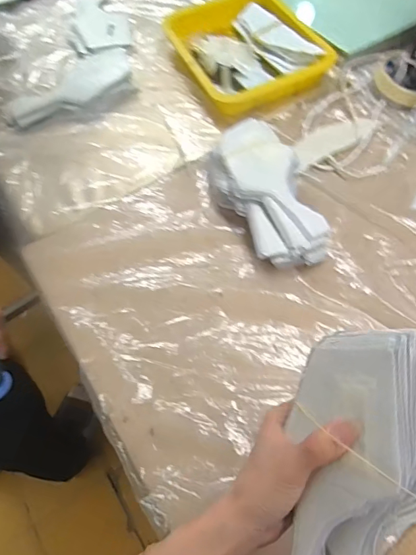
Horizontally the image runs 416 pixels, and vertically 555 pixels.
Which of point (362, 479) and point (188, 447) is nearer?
point (362, 479)

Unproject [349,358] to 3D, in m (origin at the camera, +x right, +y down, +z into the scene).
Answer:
(0.089, 0.051, 0.278)

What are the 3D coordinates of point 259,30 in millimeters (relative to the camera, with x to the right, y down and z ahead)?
(80, -382, 707)

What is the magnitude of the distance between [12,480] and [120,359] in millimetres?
839

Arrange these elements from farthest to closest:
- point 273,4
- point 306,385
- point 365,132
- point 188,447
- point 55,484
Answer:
point 55,484 → point 273,4 → point 365,132 → point 188,447 → point 306,385

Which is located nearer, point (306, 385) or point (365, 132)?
point (306, 385)

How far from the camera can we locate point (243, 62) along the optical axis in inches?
27.15

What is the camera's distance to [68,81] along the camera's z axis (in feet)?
2.337

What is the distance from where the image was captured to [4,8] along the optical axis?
0.839 m

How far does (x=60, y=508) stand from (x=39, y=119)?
2.982 ft

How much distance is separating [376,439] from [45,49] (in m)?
0.799

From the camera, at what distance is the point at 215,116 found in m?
0.672

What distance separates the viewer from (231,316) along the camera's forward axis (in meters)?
0.500

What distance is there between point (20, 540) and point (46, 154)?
928 millimetres

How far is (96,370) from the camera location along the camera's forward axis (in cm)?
47.5

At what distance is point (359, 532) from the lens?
274 millimetres

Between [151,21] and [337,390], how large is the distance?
0.766 m

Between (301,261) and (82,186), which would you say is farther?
(82,186)

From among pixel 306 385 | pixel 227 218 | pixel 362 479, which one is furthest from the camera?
pixel 227 218

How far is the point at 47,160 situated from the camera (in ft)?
2.092

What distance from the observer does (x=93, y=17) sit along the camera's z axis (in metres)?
0.799

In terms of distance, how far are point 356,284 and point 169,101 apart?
411 mm

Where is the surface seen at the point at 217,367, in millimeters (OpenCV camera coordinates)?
(11, 96, 471)
